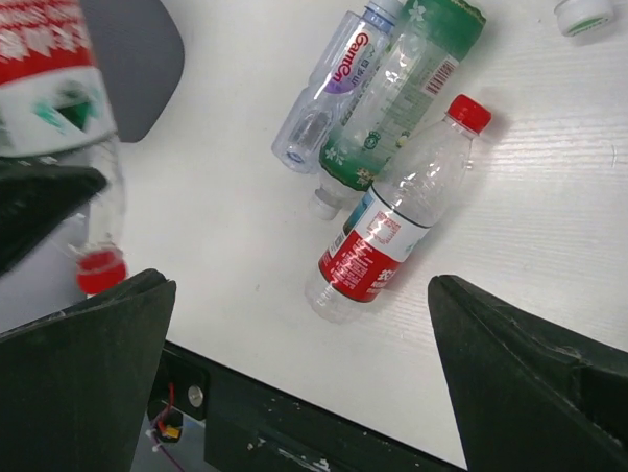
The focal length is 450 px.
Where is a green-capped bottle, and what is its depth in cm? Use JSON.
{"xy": [440, 27], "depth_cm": 33.9}
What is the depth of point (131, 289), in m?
0.120
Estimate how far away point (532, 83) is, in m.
0.353
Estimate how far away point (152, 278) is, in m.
0.133
